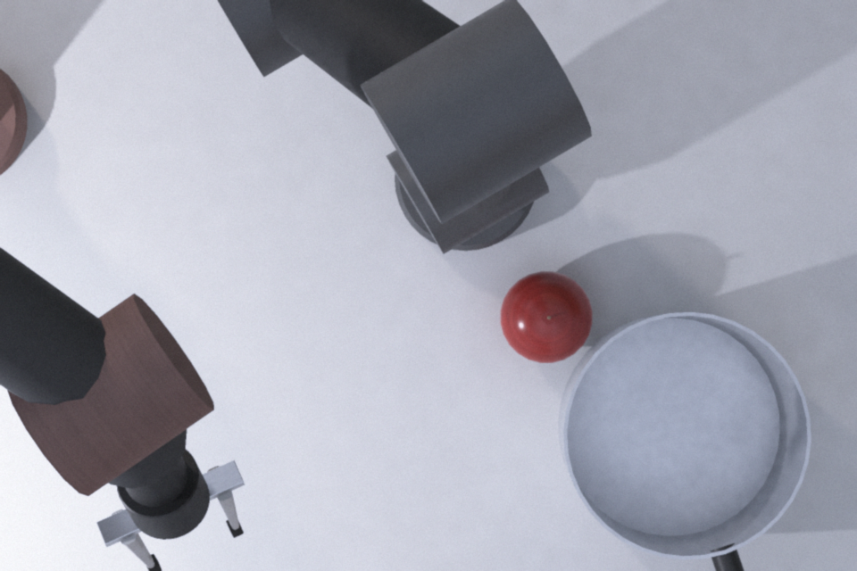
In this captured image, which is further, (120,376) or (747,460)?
(747,460)

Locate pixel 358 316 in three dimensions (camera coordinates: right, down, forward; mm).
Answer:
(-60, 27, 1756)

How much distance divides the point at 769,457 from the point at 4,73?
2.405 feet

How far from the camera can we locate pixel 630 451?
5.747 feet

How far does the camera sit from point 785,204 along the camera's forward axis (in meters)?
1.757

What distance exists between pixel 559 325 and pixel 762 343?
168 mm

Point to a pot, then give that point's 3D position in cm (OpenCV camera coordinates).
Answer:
(685, 435), at (22.1, 13.0, 175.2)

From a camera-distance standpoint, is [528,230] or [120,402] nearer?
[120,402]

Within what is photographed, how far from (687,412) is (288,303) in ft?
1.170

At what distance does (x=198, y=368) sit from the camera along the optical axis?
175.6 centimetres

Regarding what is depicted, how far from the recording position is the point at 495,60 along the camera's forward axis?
112.8cm

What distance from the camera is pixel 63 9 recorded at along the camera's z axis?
175.7 centimetres

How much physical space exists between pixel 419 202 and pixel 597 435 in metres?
0.285

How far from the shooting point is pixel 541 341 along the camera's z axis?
1.689 metres

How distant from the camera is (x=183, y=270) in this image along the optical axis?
1.756m

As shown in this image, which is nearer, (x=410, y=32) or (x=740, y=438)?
(x=410, y=32)

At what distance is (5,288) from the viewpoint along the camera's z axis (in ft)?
3.892

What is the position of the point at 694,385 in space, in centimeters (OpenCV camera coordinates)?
(22.9, 8.6, 175.2)
